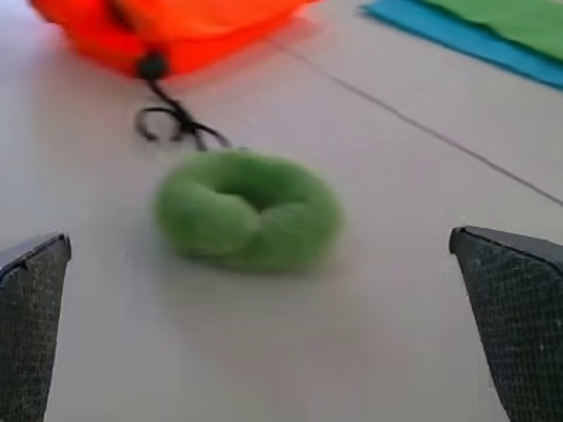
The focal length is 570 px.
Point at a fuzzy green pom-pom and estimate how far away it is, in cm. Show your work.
Location: (238, 210)
Opposite edges: (159, 193), (338, 230)
Span in the image = √((338 − 159)² + (230 − 193)²) = 183 px
Physical span ≈ 6.4 cm
Depth = focal length × physical span / span in the image = 570 × 6.4 / 183 = 19.9 cm
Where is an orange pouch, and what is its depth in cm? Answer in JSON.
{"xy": [124, 0], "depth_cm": 30.1}
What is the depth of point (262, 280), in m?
0.20
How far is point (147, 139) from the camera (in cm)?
26.2
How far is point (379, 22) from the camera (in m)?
0.44
